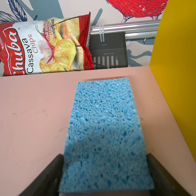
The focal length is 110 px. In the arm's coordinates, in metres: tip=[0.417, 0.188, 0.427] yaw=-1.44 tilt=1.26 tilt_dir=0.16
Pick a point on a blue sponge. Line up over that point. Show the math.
Blue sponge: at (105, 132)
Where the gripper would land: (103, 159)
Error right in the picture ≈ 0.001 m
Error up in the picture ≈ 0.019 m
Picture right, in the arm's axes = (cos(yaw), sin(yaw)) = (cos(-1.44), sin(-1.44)) = (0.130, -0.991)
Picture up, in the arm's axes = (-sin(yaw), cos(yaw)) = (0.991, 0.130)
Move = error right × picture right + error up × picture up = 0.001 × (0.130, -0.991) + 0.019 × (0.991, 0.130) = (0.019, 0.001) m
New position = tip + move = (0.417, 0.188) + (0.019, 0.001) = (0.436, 0.189) m
Length of the move = √(0.019² + 0.001²) = 0.019 m
Lined up before moving (within 0.02 m)? 0.019 < 0.02, so yes
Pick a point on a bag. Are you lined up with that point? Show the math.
Bag: at (43, 46)
Where the gripper would land: (103, 159)
Error right in the picture ≈ -0.154 m
Error up in the picture ≈ 0.253 m
Picture right, in the arm's axes = (cos(yaw), sin(yaw)) = (cos(-1.44), sin(-1.44)) = (0.130, -0.991)
Picture up, in the arm's axes = (-sin(yaw), cos(yaw)) = (0.991, 0.130)
Move = error right × picture right + error up × picture up = -0.154 × (0.130, -0.991) + 0.253 × (0.991, 0.130) = (0.231, 0.186) m
New position = tip + move = (0.417, 0.188) + (0.231, 0.186) = (0.648, 0.374) m
Length of the move = √(0.231² + 0.186²) = 0.297 m
Lined up (within 0.02 m)? 0.297 ≥ 0.02, so no
